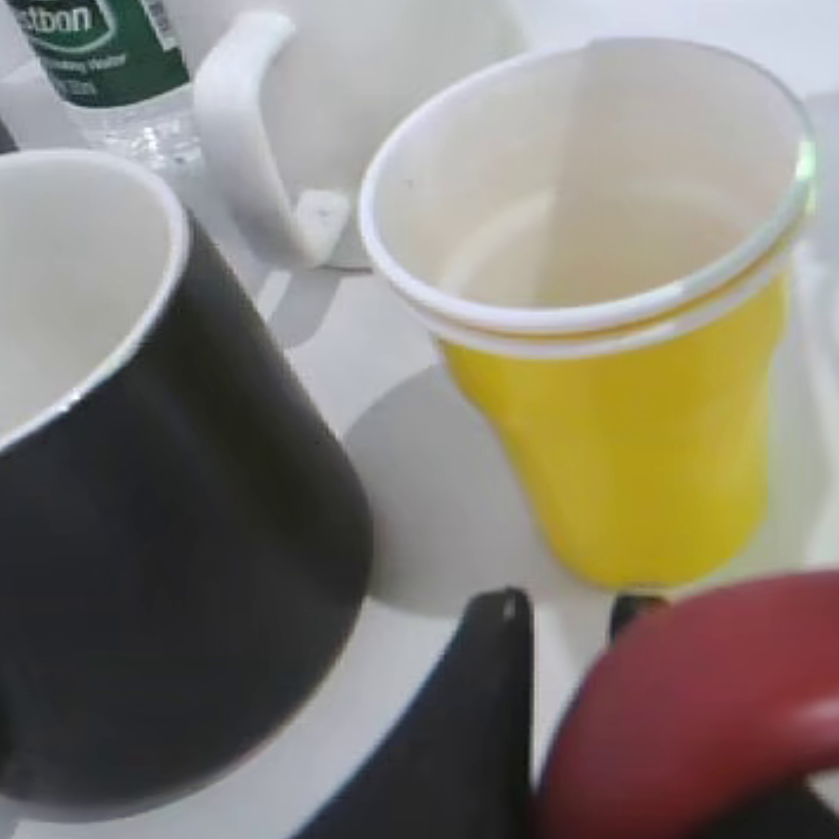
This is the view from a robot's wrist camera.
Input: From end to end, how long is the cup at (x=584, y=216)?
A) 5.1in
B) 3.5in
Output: B)
